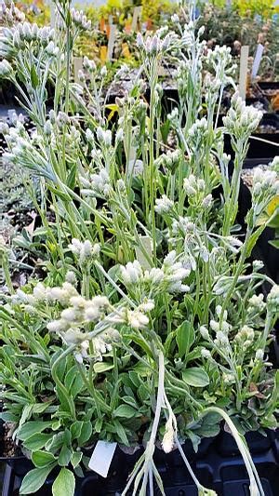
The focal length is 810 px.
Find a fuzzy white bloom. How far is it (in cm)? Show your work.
Pixel: (241, 118)
Edges: (237, 92), (244, 138)
Size in pixels = sqrt((244 - 237)^2 + (138 - 92)^2) = 47 px
Physical size ≈ 3.3 cm
Distance = focal length * physical size / size in pixels = 810 * 3.3 / 47 = 56.9 cm
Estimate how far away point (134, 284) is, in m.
0.509
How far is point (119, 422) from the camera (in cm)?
63.3
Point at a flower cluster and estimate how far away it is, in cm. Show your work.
Pixel: (157, 275)
Edges: (121, 274), (187, 275)
Size in pixels = sqrt((187 - 121)^2 + (275 - 274)^2) = 66 px
Physical size ≈ 4.2 cm
Distance = focal length * physical size / size in pixels = 810 * 4.2 / 66 = 51.5 cm
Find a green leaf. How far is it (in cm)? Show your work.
Pixel: (184, 338)
Edges: (181, 357), (187, 320)
Size in pixels = sqrt((187 - 181)^2 + (357 - 320)^2) = 37 px
Physical size ≈ 3.0 cm
Distance = focal length * physical size / size in pixels = 810 * 3.0 / 37 = 65.7 cm
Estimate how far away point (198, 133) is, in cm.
62.7
